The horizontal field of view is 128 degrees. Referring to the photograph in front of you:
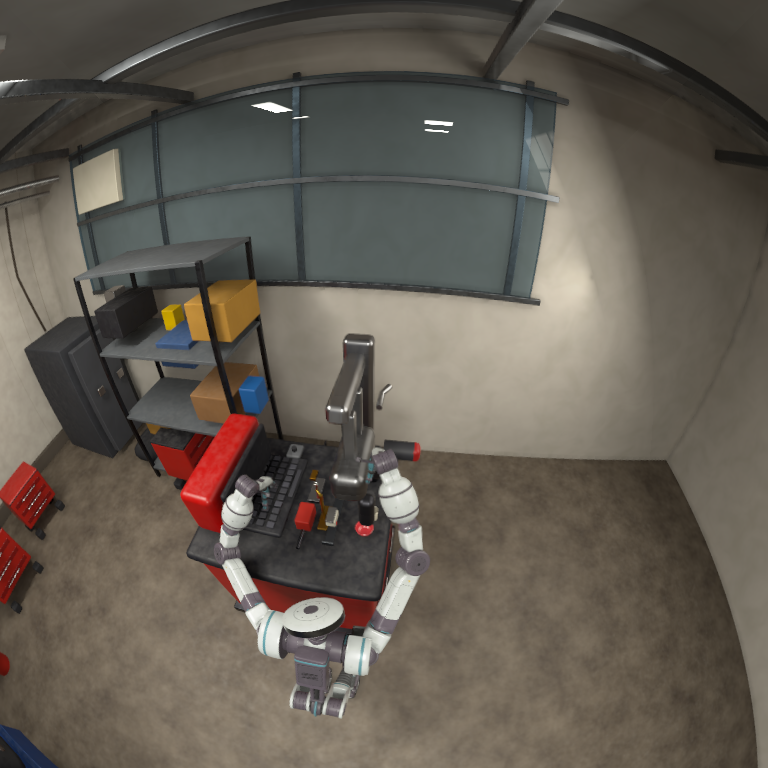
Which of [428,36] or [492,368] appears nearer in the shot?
[428,36]

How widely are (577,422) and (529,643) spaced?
2282 millimetres

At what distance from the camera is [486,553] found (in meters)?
2.68

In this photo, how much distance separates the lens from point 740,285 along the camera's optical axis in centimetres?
205.1

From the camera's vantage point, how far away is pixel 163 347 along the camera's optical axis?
229.6 cm

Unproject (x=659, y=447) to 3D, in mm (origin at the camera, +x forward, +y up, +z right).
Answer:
(3352, -813, 3526)

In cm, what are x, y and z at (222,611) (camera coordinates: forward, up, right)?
(211.3, -182.0, -129.2)

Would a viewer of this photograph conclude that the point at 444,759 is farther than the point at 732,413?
No

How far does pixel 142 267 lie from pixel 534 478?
4007 mm

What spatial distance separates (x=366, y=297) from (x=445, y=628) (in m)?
2.74

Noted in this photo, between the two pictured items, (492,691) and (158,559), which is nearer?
(492,691)

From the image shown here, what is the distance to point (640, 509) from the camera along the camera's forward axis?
9.499 feet

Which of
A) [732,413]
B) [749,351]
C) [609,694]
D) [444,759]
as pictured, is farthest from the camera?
[732,413]

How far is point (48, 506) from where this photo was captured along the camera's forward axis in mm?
2500

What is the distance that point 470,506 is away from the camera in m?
3.11

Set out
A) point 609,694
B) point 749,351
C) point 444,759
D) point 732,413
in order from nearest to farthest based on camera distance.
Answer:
point 444,759
point 609,694
point 749,351
point 732,413

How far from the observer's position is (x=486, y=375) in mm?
3093

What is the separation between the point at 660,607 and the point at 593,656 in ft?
2.98

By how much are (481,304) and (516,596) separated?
8.071ft

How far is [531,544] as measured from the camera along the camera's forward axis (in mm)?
2718

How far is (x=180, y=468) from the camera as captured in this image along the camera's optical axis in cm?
280.9

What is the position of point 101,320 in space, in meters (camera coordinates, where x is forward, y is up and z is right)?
(2.105, 0.519, -2.307)

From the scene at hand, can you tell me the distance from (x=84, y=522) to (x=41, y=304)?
9.319 ft
